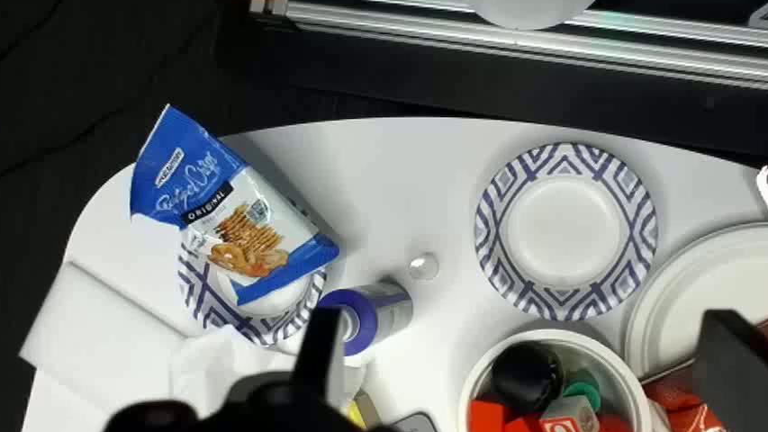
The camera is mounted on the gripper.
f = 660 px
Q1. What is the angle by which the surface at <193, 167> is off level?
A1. Approx. 11°.

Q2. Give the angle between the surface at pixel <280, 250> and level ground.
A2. Approx. 31°.

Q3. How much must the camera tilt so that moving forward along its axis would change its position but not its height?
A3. Approx. 74°.

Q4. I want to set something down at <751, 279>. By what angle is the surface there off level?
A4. Approx. 5°.

